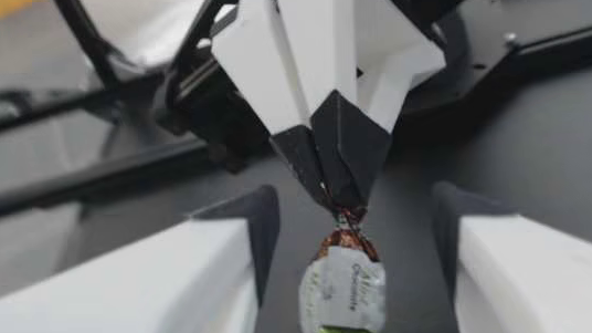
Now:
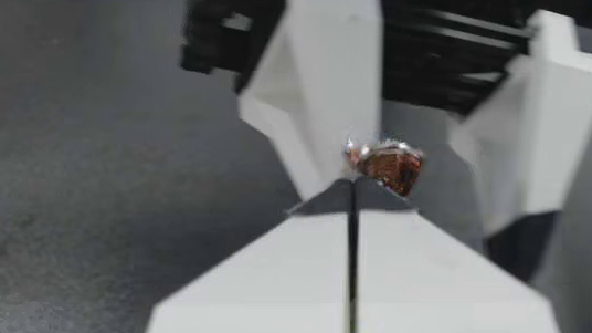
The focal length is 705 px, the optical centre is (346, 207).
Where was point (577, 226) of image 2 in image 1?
out of view
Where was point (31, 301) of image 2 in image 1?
out of view
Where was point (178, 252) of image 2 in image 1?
out of view
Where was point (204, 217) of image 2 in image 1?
out of view
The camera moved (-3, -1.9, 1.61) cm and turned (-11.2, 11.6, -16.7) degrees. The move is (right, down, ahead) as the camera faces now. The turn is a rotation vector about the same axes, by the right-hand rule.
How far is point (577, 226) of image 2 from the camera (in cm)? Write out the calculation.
Same point in image 1: out of view, so can't triangulate
Estimated depth ≈ 42.6 cm
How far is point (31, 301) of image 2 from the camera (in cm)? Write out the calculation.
Same point in image 1: out of view, so can't triangulate
Estimated depth ≈ 37.2 cm
